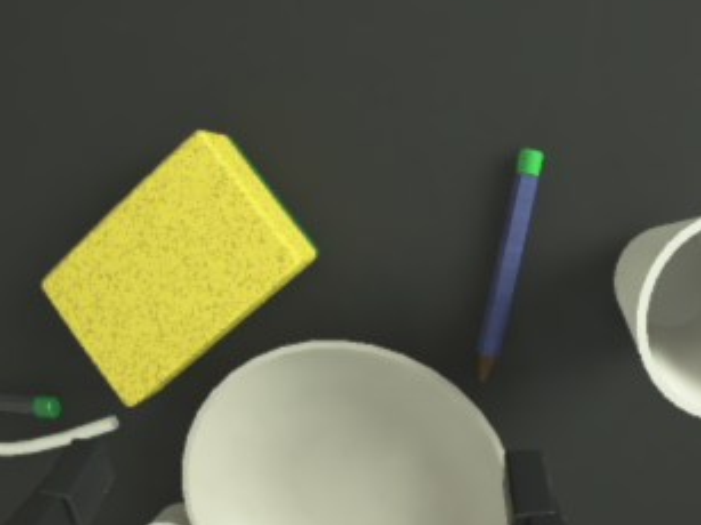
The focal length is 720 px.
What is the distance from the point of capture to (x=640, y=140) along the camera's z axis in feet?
0.973

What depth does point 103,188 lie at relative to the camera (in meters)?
0.348

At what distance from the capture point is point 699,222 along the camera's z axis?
20.2 cm

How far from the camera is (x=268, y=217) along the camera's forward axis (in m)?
0.297

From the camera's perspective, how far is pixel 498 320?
308mm

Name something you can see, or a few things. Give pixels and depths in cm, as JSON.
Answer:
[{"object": "pencil", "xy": [508, 261], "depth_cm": 30.4}, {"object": "bowl", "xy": [348, 491], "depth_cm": 33.5}, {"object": "sponge", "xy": [176, 265], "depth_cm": 30.5}]
